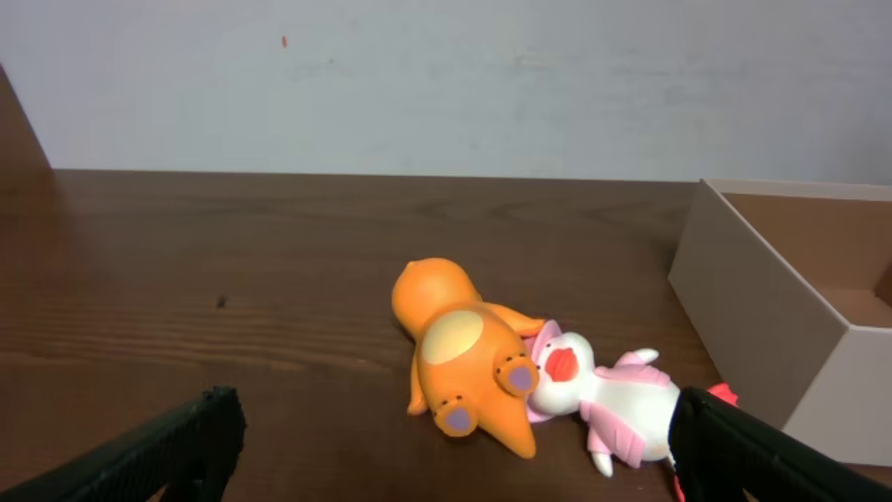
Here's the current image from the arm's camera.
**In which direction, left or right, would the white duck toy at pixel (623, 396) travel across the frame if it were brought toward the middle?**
Left

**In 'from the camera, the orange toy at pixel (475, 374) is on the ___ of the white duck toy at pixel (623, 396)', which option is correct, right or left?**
Left

